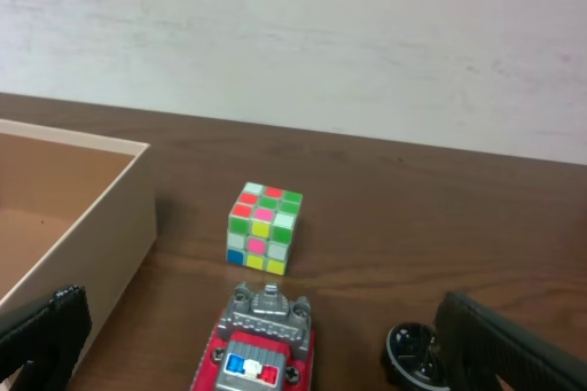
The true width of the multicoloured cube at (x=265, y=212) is 0.05 m.
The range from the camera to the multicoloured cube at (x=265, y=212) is 0.32 m.
